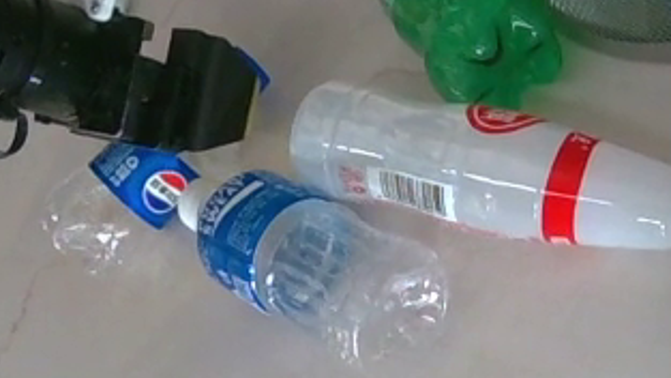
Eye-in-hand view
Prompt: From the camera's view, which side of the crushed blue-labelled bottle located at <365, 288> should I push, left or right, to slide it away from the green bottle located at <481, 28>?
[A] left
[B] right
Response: B

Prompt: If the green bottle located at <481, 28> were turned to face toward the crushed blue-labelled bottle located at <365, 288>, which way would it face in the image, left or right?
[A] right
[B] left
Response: B

